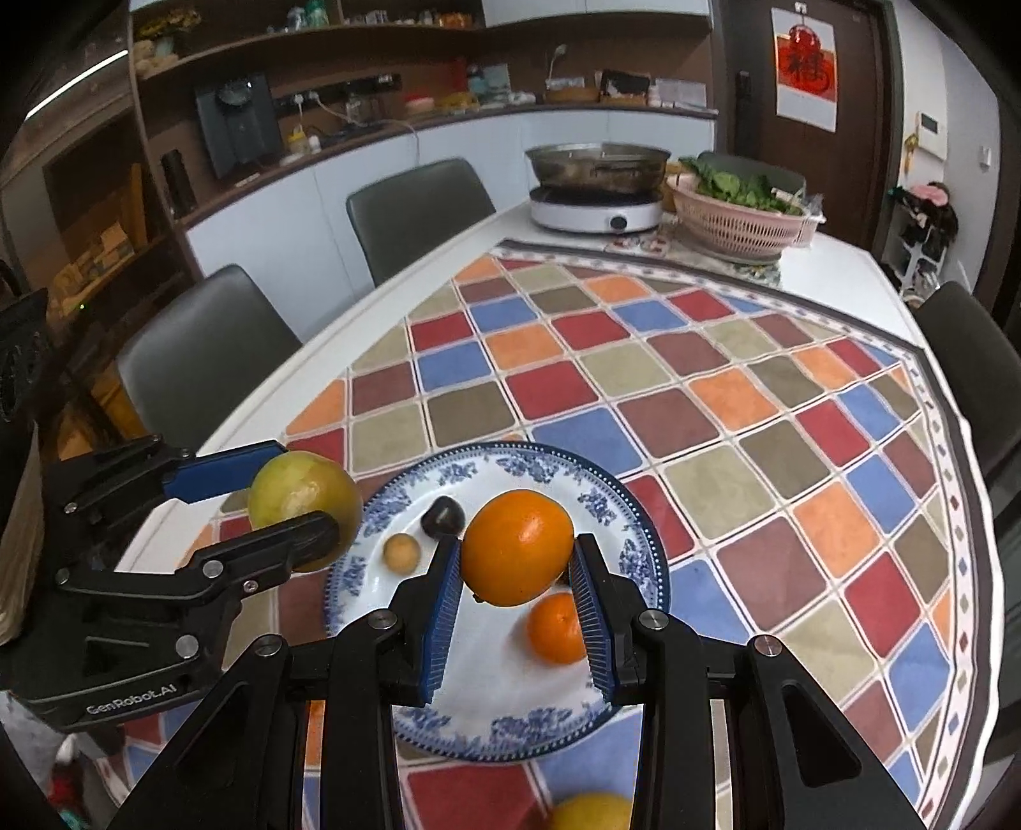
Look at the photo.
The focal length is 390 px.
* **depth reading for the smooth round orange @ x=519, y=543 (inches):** 4
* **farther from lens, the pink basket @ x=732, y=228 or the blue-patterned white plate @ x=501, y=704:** pink basket
